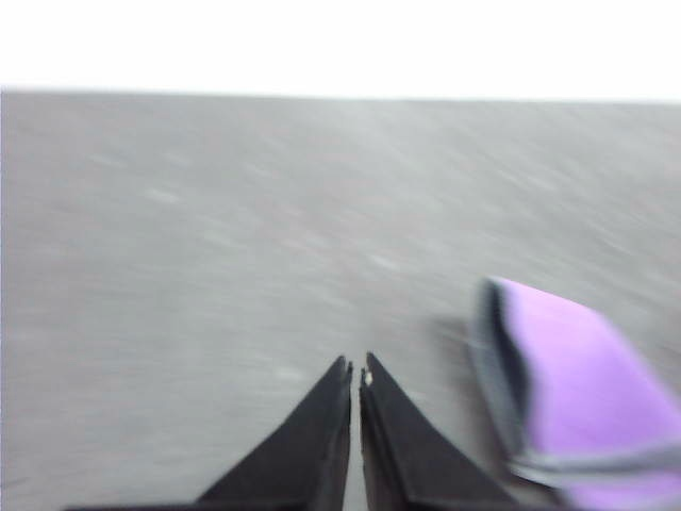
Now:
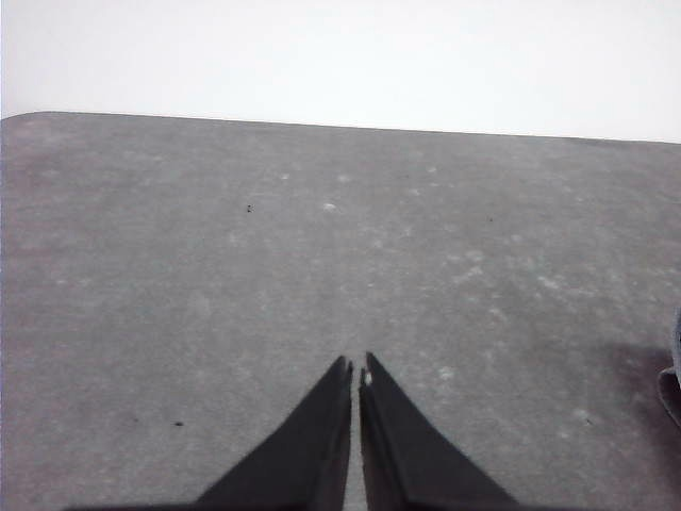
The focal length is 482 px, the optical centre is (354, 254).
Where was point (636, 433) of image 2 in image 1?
[452, 403]
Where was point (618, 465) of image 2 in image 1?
hidden
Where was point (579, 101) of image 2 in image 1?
[410, 65]
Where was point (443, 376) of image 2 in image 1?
[283, 378]
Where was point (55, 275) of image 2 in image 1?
out of view
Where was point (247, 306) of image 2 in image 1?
[64, 332]
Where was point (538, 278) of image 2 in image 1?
[373, 258]
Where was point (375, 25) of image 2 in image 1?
out of view
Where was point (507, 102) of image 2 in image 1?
[342, 67]
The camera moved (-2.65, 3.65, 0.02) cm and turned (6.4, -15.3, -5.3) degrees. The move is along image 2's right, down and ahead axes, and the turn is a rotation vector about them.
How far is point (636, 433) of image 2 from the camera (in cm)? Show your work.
Match in image 1: (452, 403)
Lens distortion: small
With the camera's turn undone = (452, 403) rotated by (-6.4, 15.3, 5.3) degrees = (586, 499)
Disparity in y = 499 - 433 = 66 px
Pixels from centre = 499 - 254 = 245 px
Depth = (focal length * move down - pixels from centre * move ahead) / disparity = (482 * 3.65 - 245 * 0.02) / 66 = (1759.3 - 4.9) / 66 = 1754.4 / 66 = 26.6 cm
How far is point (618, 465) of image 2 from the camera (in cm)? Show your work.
Match in image 1: hidden, so can't triangulate
Depth by eye ~ 24.7 cm
